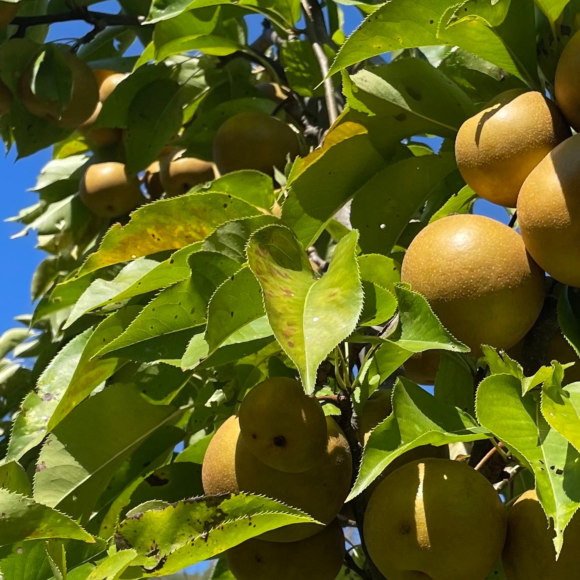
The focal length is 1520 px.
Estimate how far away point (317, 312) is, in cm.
71.1
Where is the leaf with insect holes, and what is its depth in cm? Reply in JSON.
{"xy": [306, 296], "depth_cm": 72.8}
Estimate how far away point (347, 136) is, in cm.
86.6
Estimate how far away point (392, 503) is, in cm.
76.9
